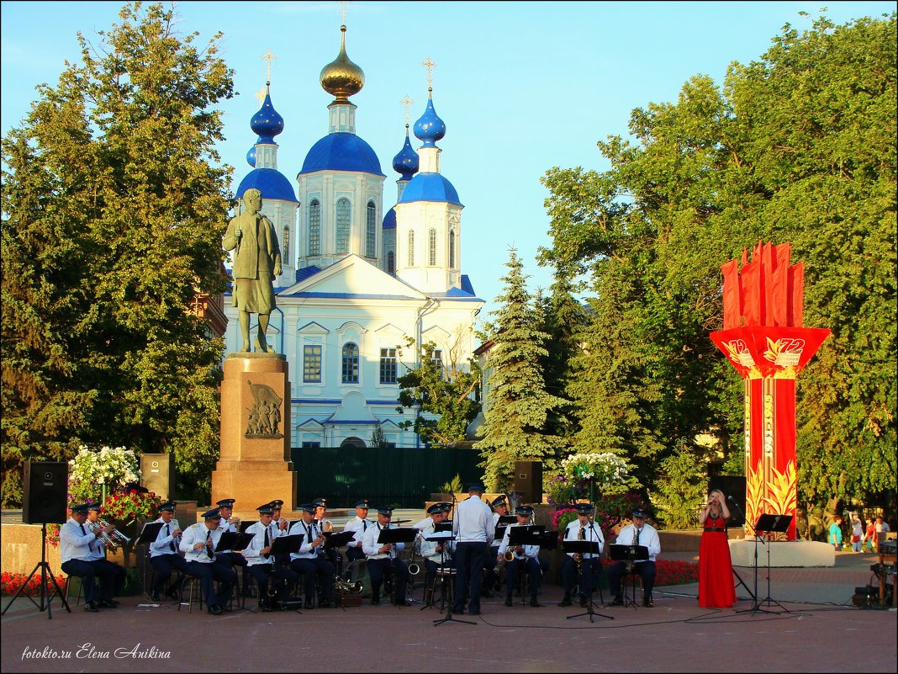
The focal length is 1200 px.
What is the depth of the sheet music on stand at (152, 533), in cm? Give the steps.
Edges: (136, 543), (164, 522)
Actual size ≈ 46.4 cm
Apparent size = sqrt((164 - 136)^2 + (543 - 522)^2) = 35 px
Distance from the camera = focal length * actual size / apparent size = 1200 * 46.4 / 35 = 1590.9 cm
